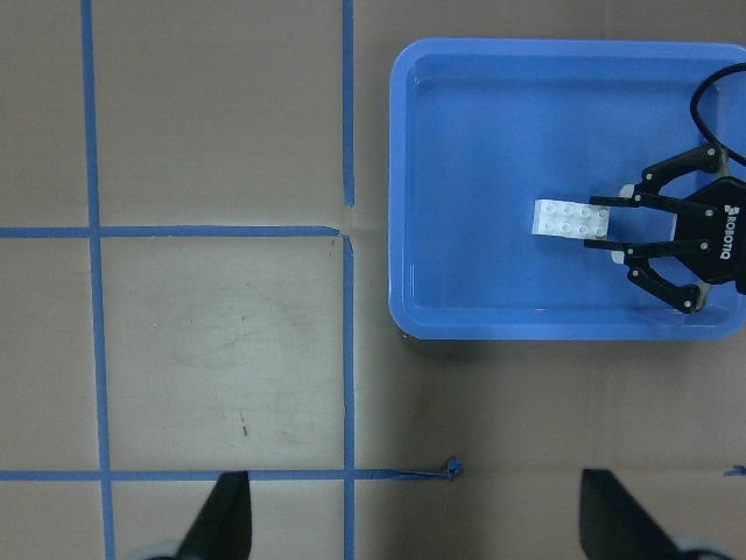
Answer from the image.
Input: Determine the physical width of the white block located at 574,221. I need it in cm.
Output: Roughly 3.2 cm
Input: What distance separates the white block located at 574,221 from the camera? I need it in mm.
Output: Roughly 493 mm
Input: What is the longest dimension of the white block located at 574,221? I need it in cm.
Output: Roughly 6.7 cm
